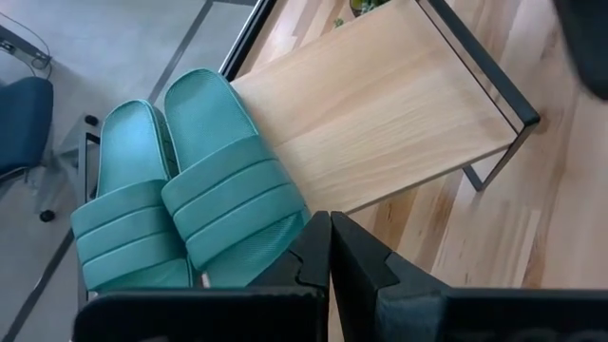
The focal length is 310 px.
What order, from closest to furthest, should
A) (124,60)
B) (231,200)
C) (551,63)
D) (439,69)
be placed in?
(231,200) < (439,69) < (551,63) < (124,60)

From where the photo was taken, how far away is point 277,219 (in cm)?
23.6

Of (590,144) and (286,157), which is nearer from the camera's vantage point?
(286,157)

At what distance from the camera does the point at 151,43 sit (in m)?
2.19

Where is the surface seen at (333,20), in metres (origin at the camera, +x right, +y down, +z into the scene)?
(0.049, -0.270, 0.540)

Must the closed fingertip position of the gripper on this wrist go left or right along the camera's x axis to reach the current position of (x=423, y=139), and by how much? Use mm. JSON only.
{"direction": "right", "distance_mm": 92}

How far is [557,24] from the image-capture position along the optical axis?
0.42 meters

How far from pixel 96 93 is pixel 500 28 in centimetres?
252.1

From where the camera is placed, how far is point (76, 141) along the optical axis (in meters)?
2.00

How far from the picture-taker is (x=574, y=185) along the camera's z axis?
1.151 feet

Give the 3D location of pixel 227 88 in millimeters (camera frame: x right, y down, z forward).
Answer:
(-81, -87, 315)

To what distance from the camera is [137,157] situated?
32.0 cm

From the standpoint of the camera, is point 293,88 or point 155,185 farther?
point 293,88

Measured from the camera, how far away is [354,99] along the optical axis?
0.30 meters

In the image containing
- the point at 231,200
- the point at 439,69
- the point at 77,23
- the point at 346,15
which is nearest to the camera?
the point at 231,200

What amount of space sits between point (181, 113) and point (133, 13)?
268.9 cm

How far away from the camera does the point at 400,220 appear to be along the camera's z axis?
397mm

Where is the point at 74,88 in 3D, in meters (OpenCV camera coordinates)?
(-1.736, -0.637, 2.282)

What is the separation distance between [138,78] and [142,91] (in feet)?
0.47

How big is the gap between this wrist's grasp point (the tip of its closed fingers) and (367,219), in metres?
0.31

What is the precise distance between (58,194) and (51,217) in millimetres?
158

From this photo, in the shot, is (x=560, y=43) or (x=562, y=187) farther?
(x=560, y=43)

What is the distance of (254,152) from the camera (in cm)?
25.3

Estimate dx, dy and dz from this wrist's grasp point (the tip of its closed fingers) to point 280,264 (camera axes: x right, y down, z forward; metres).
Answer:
(-0.016, 0.000, -0.044)

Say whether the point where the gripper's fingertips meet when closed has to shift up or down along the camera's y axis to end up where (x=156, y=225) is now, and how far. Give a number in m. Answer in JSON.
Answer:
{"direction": "down", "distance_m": 0.025}

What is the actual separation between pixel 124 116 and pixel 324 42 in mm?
242

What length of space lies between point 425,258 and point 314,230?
0.33 metres
